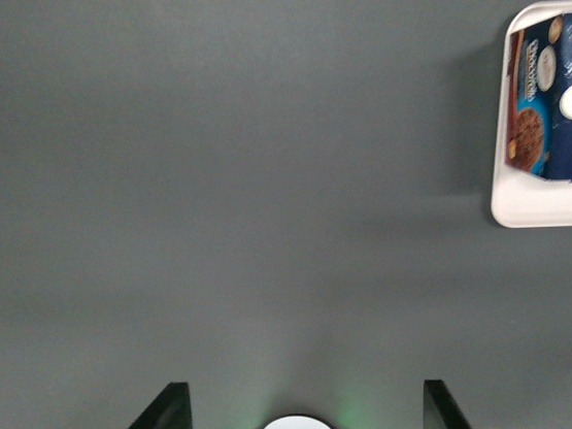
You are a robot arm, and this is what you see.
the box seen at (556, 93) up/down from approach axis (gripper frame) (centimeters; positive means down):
-17
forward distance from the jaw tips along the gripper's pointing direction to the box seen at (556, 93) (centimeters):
26
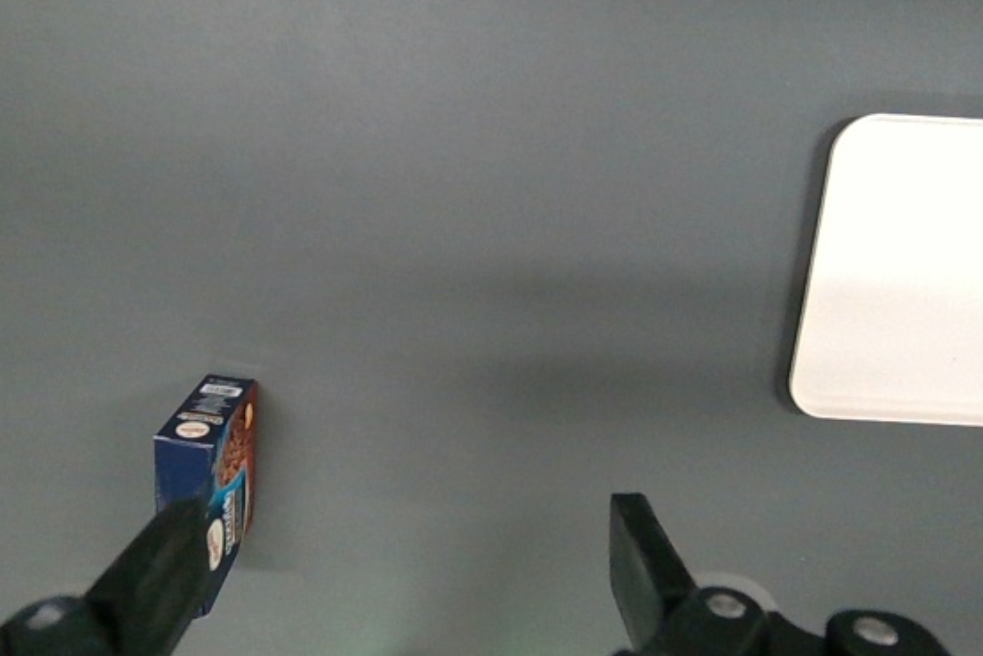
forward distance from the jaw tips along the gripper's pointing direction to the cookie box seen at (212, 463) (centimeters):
34
